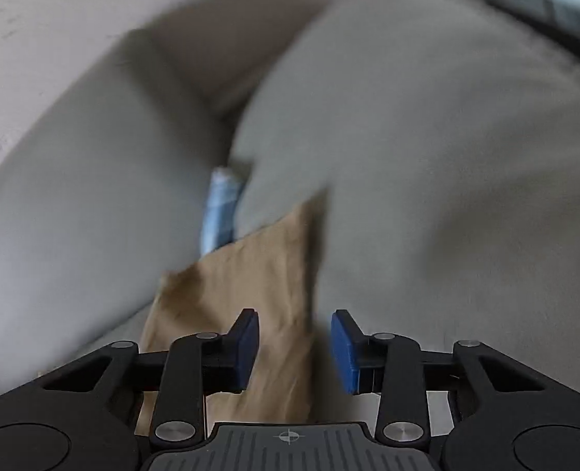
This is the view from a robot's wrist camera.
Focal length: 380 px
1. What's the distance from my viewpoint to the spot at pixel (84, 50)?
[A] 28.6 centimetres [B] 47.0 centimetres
[B] 47.0 centimetres
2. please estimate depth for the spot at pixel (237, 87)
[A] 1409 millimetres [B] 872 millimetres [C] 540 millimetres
[C] 540 millimetres
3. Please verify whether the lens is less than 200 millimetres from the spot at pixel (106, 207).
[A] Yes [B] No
[B] No
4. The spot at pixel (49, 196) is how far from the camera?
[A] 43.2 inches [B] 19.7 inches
[B] 19.7 inches
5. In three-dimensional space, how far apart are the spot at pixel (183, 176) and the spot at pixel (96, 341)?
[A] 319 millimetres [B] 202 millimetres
[A] 319 millimetres
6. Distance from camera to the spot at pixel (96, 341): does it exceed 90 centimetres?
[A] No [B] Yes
[A] No
